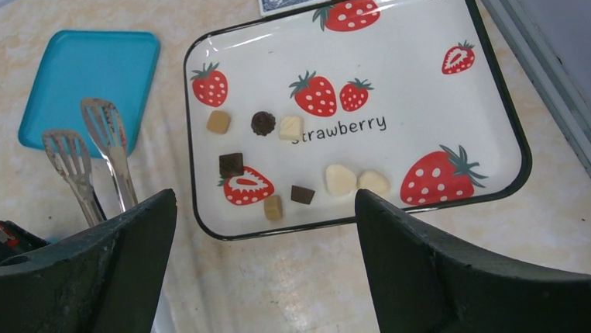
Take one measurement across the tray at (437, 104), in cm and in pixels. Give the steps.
Actual span ~ 36.0 cm
Opposite edges: (188, 131), (504, 82)
Span in pixels = sqrt((504 - 188)**2 + (131 - 82)**2) = 320 px
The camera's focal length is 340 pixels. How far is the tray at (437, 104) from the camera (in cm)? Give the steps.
Distance = focal length * actual span / span in pixels = 340 * 36.0 / 320 = 38.2 cm
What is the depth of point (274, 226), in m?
0.37
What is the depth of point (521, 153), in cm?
33.2
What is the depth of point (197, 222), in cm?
39.6
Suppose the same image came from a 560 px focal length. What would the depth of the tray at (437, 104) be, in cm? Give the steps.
Distance = focal length * actual span / span in pixels = 560 * 36.0 / 320 = 63.0 cm
